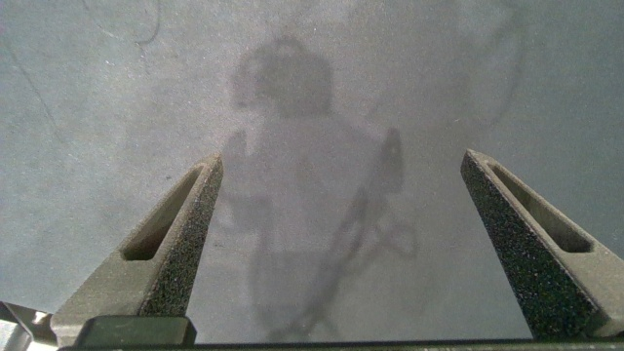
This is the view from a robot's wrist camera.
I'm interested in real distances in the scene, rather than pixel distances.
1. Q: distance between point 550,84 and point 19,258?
~38.0 cm
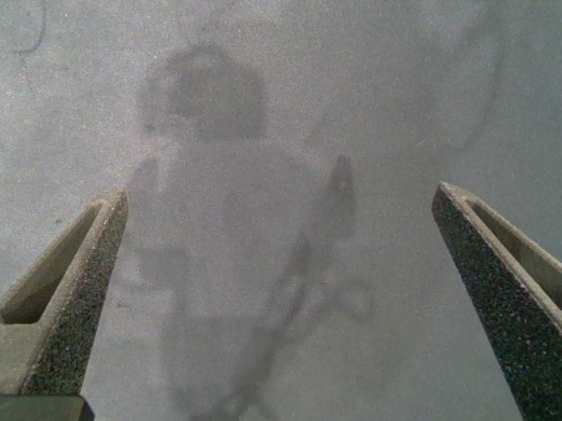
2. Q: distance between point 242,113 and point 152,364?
~15.6 cm
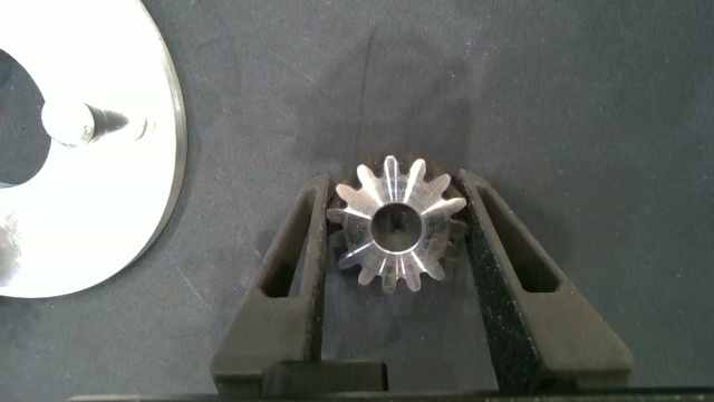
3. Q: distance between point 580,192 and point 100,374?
~20.7 cm
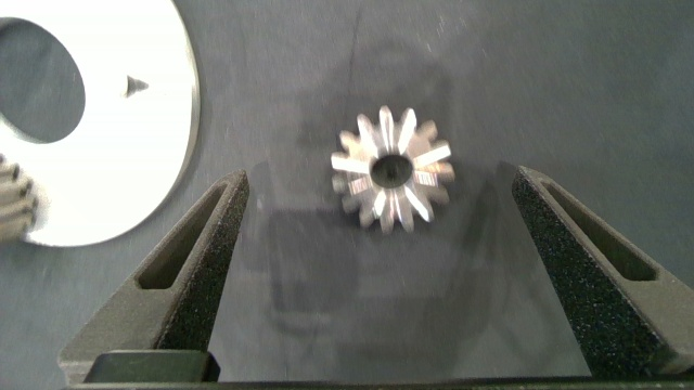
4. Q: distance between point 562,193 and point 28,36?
~21.0 cm
